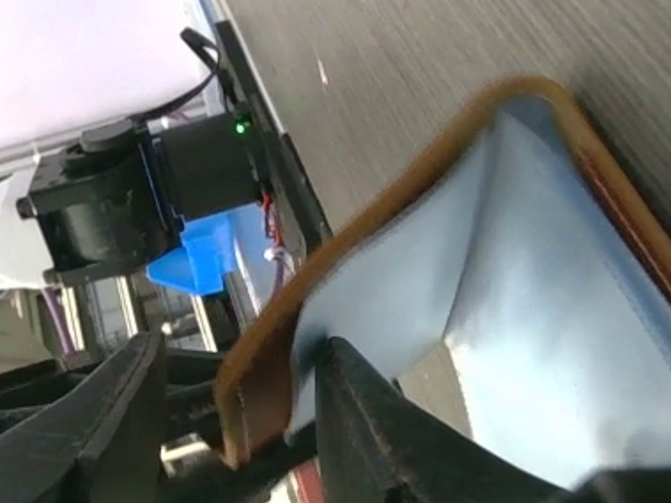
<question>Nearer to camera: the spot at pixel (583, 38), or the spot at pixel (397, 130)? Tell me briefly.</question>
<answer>The spot at pixel (583, 38), I think.</answer>
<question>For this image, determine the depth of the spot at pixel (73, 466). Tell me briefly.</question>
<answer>78mm or so.</answer>
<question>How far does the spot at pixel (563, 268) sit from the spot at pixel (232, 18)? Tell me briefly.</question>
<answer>approx 416mm</answer>
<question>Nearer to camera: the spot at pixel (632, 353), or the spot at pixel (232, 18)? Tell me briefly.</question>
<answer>The spot at pixel (632, 353), it seems.</answer>
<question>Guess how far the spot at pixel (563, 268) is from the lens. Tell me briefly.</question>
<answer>It's about 142mm away.</answer>
